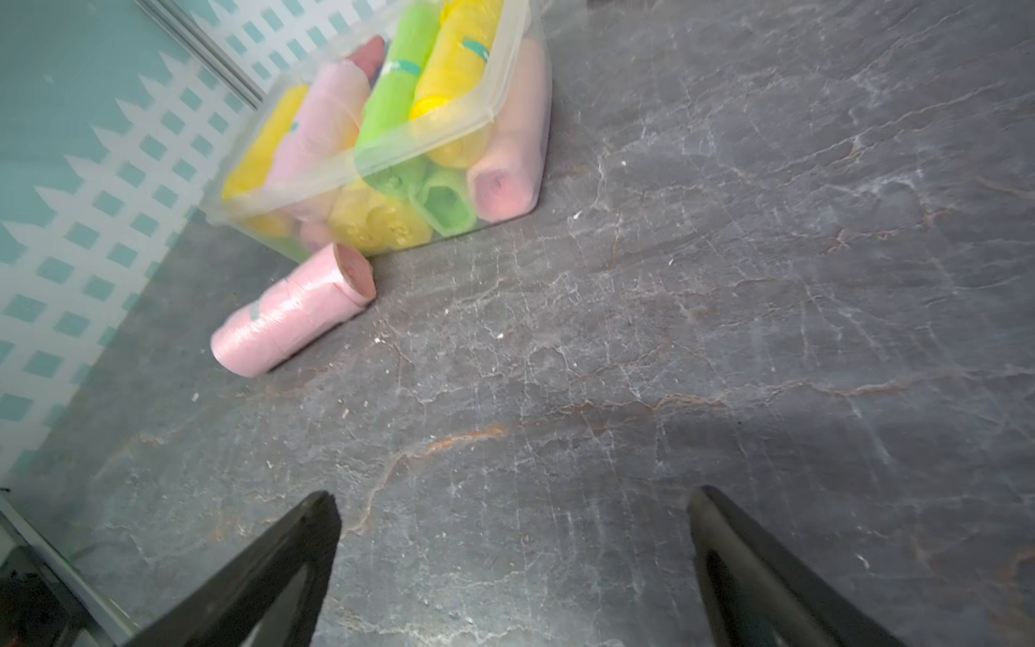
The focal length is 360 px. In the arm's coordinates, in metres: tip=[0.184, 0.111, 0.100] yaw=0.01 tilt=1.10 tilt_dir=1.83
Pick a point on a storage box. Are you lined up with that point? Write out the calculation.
Storage box: at (440, 165)
Spot straight below the gripper: (601, 541)
Offset right in the picture: about -0.060 m
Offset up in the picture: about 0.194 m
Picture right, in the arm's axes = (cos(yaw), sin(yaw)) = (cos(0.01), sin(0.01)) = (1.000, 0.010)
Picture up, in the arm's axes = (-sin(yaw), cos(yaw)) = (-0.010, 1.000)
Move = offset right * picture right + offset up * picture up = -0.060 * (1.000, 0.010) + 0.194 * (-0.010, 1.000) = (-0.062, 0.193) m
Goal = tip + move = (0.184, 0.111) + (-0.062, 0.193) = (0.122, 0.304) m
Length of the move = sqrt((-0.062)^2 + 0.193^2) = 0.203 m
Lined up (within 0.02 m)? 0.203 >= 0.02, so no
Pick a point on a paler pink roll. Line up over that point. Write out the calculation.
Paler pink roll: at (325, 293)
Spot straight below the gripper: (601, 541)
Offset right in the picture: about -0.184 m
Offset up in the picture: about 0.156 m
Picture right, in the arm's axes = (cos(yaw), sin(yaw)) = (cos(0.01), sin(0.01)) = (1.000, 0.010)
Picture up, in the arm's axes = (-sin(yaw), cos(yaw)) = (-0.010, 1.000)
Move = offset right * picture right + offset up * picture up = -0.184 * (1.000, 0.010) + 0.156 * (-0.010, 1.000) = (-0.186, 0.154) m
Goal = tip + move = (0.184, 0.111) + (-0.186, 0.154) = (-0.002, 0.265) m
Length of the move = sqrt((-0.186)^2 + 0.154^2) = 0.241 m
Lined up before moving (within 0.02 m)? 0.241 >= 0.02, so no
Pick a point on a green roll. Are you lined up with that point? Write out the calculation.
Green roll: at (440, 198)
Spot straight below the gripper: (601, 541)
Offset right in the picture: about -0.078 m
Offset up in the picture: about 0.198 m
Picture right, in the arm's axes = (cos(yaw), sin(yaw)) = (cos(0.01), sin(0.01)) = (1.000, 0.010)
Picture up, in the arm's axes = (-sin(yaw), cos(yaw)) = (-0.010, 1.000)
Move = offset right * picture right + offset up * picture up = -0.078 * (1.000, 0.010) + 0.198 * (-0.010, 1.000) = (-0.080, 0.197) m
Goal = tip + move = (0.184, 0.111) + (-0.080, 0.197) = (0.104, 0.308) m
Length of the move = sqrt((-0.080)^2 + 0.197^2) = 0.213 m
Lined up (within 0.02 m)? 0.213 >= 0.02, so no
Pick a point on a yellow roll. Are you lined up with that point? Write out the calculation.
Yellow roll: at (454, 68)
Spot straight below the gripper: (601, 541)
Offset right in the picture: about -0.034 m
Offset up in the picture: about 0.229 m
Picture right, in the arm's axes = (cos(yaw), sin(yaw)) = (cos(0.01), sin(0.01)) = (1.000, 0.010)
Picture up, in the arm's axes = (-sin(yaw), cos(yaw)) = (-0.010, 1.000)
Move = offset right * picture right + offset up * picture up = -0.034 * (1.000, 0.010) + 0.229 * (-0.010, 1.000) = (-0.036, 0.229) m
Goal = tip + move = (0.184, 0.111) + (-0.036, 0.229) = (0.148, 0.340) m
Length of the move = sqrt((-0.036)^2 + 0.229^2) = 0.232 m
Lined up (within 0.02 m)? 0.232 >= 0.02, so no
